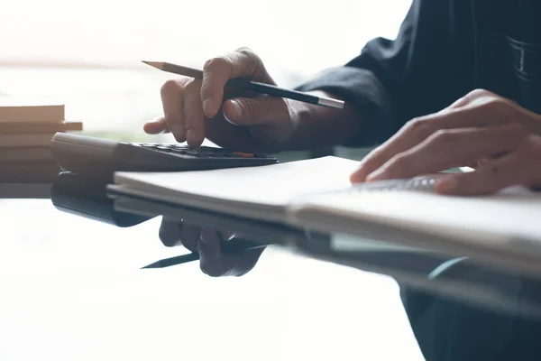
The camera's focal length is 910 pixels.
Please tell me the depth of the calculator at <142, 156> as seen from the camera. 62.0 cm
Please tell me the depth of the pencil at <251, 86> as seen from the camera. 75.4 cm
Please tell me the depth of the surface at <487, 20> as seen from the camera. 90.1 cm
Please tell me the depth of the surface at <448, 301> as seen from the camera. 44.9 cm
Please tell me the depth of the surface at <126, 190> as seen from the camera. 59.1 cm
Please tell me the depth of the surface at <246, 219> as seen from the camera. 52.8 cm
